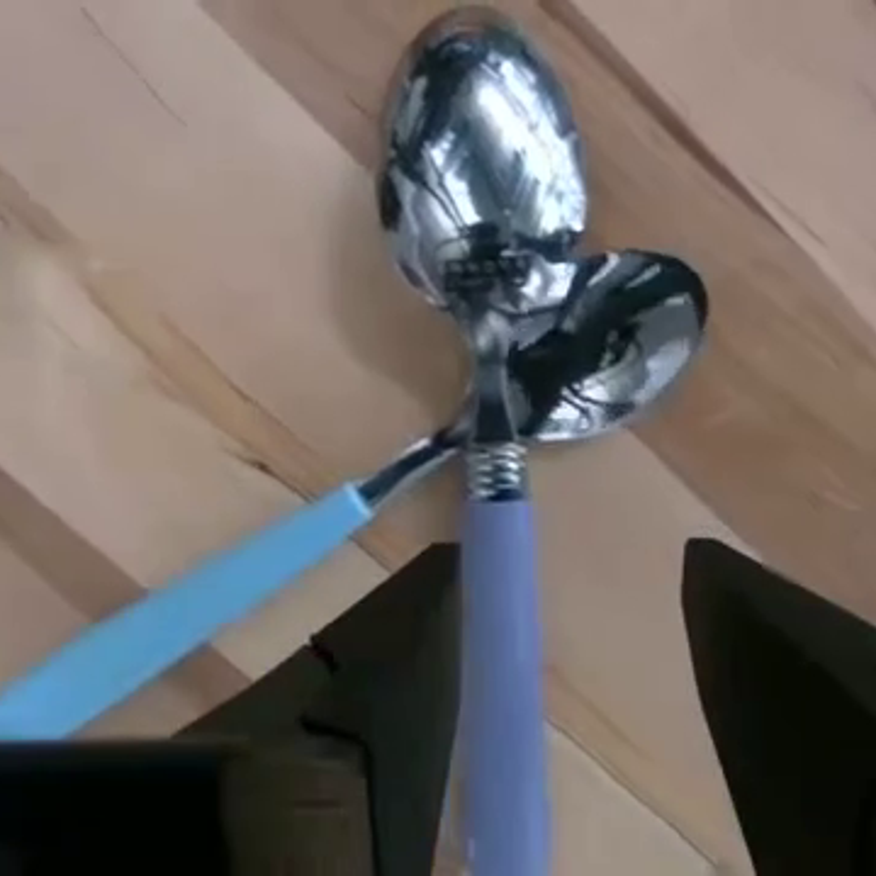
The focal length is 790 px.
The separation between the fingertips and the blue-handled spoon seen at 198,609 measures 84 millimeters.
